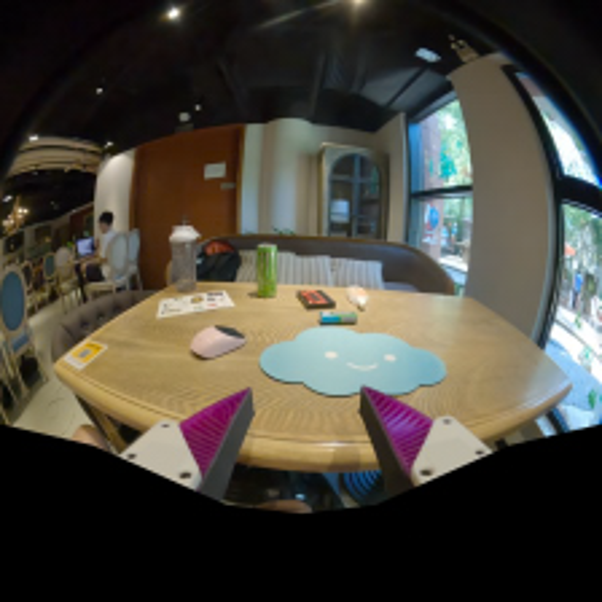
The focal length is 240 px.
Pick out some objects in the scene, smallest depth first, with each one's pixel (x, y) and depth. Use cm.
1. blue cloud-shaped mat: [331, 361], 38.3 cm
2. pink computer mouse: [213, 342], 38.5 cm
3. green can: [267, 253], 65.2 cm
4. white paper sheet: [210, 299], 66.3 cm
5. clear plastic bottle: [184, 237], 66.5 cm
6. striped cushion: [310, 270], 151.8 cm
7. striped cushion: [348, 272], 152.1 cm
8. black backpack: [221, 267], 154.8 cm
9. striped cushion: [286, 262], 156.6 cm
10. white chair: [116, 256], 211.6 cm
11. white chair: [135, 267], 286.2 cm

